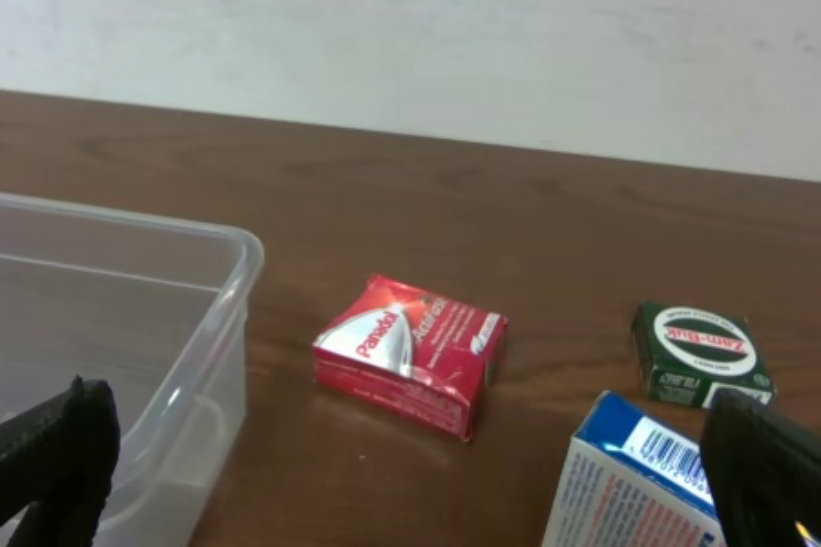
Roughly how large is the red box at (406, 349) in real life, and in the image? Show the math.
Actual size ≈ 8.6 cm
Endpoints: (332, 323), (489, 379)
Apparent size = √((489 − 332)² + (379 − 323)²) = 167 px
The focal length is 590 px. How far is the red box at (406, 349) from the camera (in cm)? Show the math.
Distance from the camera = focal length × actual size ÷ apparent size = 590 × 8.6 ÷ 167 = 30.4 cm
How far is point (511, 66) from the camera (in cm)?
55.9
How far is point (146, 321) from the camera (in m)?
0.311
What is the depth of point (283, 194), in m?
0.489
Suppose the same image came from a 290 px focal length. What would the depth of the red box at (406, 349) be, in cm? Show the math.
Distance from the camera = focal length × actual size ÷ apparent size = 290 × 8.6 ÷ 167 = 14.9 cm
